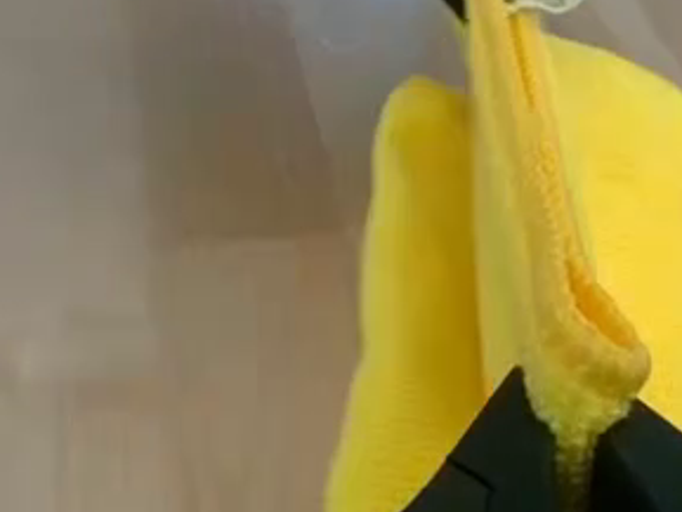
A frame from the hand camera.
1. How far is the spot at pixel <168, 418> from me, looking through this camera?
6.6 inches
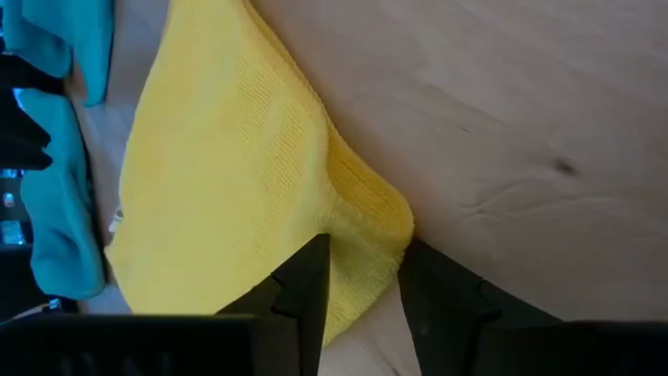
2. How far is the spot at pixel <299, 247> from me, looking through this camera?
5.0 inches
